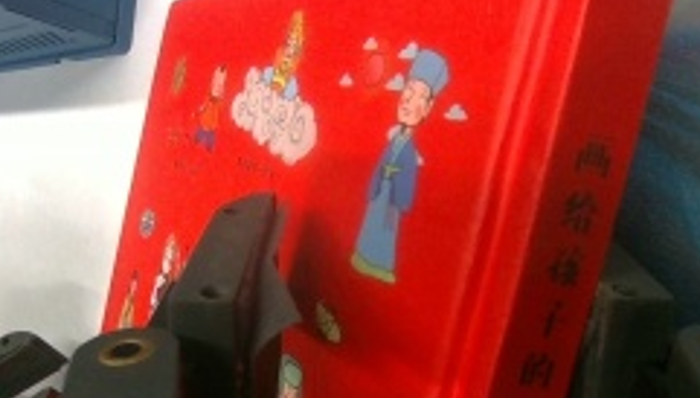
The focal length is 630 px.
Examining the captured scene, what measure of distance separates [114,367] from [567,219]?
1.96 inches

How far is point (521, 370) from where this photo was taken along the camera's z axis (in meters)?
0.069

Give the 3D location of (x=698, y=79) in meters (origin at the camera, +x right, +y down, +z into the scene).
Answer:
(0.051, -0.018, 0.094)

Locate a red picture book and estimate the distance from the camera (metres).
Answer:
(419, 213), 0.077 metres

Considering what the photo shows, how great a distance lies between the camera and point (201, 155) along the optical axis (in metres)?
0.162

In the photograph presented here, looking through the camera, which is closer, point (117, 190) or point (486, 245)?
point (486, 245)

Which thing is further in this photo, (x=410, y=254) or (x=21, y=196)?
(x=21, y=196)

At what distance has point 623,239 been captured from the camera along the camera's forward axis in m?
0.099

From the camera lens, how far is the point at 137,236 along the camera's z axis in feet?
0.638

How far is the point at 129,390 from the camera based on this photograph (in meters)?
0.061

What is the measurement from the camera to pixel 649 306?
0.069 metres

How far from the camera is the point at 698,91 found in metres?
0.094

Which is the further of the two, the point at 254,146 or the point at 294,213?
the point at 254,146

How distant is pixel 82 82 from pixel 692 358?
0.802 ft

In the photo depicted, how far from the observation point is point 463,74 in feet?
0.242

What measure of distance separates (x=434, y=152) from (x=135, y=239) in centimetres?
14.3

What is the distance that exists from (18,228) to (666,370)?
272mm

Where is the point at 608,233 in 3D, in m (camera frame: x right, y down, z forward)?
(0.028, 0.004, 0.069)
